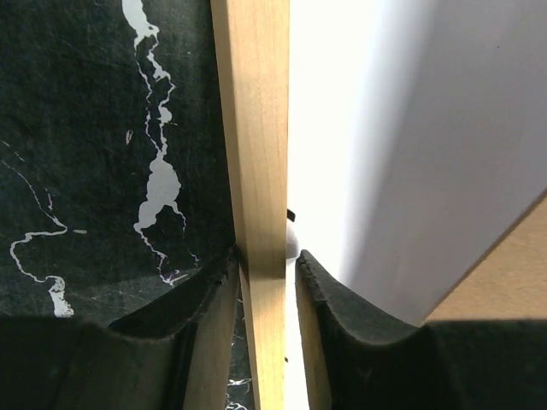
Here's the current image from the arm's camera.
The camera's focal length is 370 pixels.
* **depth at point (x=82, y=32):** 8.5 cm
* **point (x=189, y=384) vs point (x=461, y=63) farther:** point (x=461, y=63)
* **farther from viewpoint point (x=67, y=101) vs point (x=426, y=137):** point (x=426, y=137)
* **line length point (x=153, y=162) to point (x=426, y=137):** 9.2 cm
* **true distance point (x=67, y=101) to point (x=189, y=384):** 7.4 cm
* **Euclidean point (x=461, y=63)–point (x=82, y=32):** 10.7 cm
* **depth of point (x=153, y=162):** 11.2 cm
* **sensor-to-point (x=334, y=74) distance:** 10.7 cm
